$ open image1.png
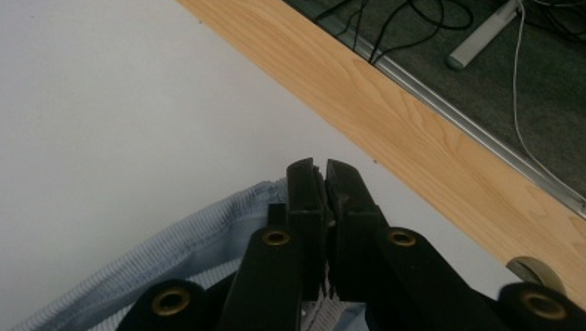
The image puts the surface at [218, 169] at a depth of 23.3 centimetres.
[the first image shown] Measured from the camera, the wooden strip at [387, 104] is 30.5 centimetres away.
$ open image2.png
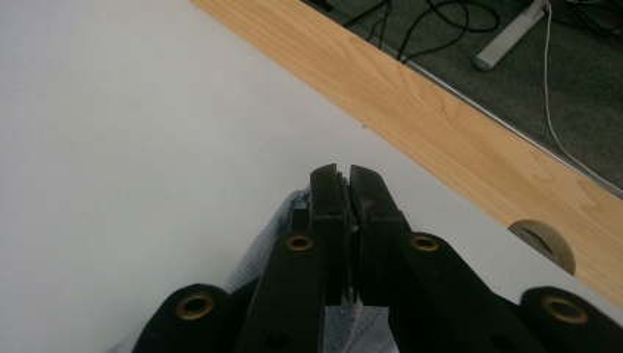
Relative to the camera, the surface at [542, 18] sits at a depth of 132.4 centimetres.
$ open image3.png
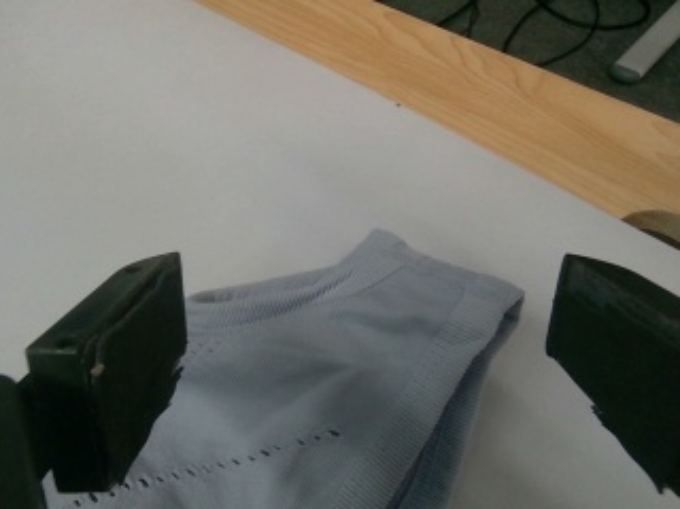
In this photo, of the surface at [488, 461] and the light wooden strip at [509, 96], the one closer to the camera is the surface at [488, 461].
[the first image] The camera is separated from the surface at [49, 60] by 25.5 centimetres.
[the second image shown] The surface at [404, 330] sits 6.9 centimetres from the camera.
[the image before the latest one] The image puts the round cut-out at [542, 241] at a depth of 23.2 centimetres.
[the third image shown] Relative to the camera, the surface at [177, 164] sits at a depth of 25.6 centimetres.
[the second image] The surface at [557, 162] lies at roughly 26.4 centimetres from the camera.
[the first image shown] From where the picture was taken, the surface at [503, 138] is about 109.0 centimetres away.
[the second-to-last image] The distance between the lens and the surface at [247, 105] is 25.0 centimetres.
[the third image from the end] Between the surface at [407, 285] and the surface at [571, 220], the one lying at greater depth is the surface at [571, 220].
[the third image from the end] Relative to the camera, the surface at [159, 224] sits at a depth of 21.0 centimetres.
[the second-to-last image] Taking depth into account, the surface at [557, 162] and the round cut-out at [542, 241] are 7.6 centimetres apart.
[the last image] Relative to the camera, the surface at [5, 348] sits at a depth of 20.4 centimetres.
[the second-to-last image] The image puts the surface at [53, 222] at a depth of 19.9 centimetres.
